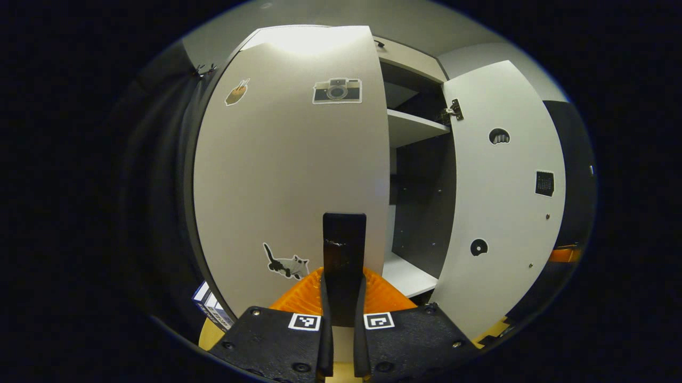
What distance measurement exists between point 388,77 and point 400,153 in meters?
0.277

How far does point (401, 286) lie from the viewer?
0.352 m

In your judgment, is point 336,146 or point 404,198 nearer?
point 336,146

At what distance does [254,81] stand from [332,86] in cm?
10.1

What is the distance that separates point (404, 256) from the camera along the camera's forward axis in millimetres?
497

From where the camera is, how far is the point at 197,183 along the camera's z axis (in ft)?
0.516

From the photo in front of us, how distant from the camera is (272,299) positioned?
0.557ft

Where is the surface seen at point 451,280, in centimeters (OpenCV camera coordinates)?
(26.1, 23.2, 29.1)

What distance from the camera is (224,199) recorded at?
15.6cm

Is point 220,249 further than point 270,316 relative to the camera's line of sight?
Yes

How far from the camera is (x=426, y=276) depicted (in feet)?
1.243

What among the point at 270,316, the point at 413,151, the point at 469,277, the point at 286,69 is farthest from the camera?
the point at 413,151

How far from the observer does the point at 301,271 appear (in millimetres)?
156

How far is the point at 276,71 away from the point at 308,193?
6.62 inches

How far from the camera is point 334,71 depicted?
13.3cm

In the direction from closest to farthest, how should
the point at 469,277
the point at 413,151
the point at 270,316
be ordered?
the point at 270,316 → the point at 469,277 → the point at 413,151

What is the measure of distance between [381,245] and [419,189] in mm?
352

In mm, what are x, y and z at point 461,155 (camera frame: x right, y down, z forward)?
(255, -95, 288)

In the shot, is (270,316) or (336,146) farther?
(336,146)

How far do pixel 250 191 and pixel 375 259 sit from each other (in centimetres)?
14.1

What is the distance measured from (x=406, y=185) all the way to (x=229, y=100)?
0.497m

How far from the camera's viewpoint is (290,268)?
15.6 cm

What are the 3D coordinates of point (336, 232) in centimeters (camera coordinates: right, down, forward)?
(-0.3, 2.9, 11.0)
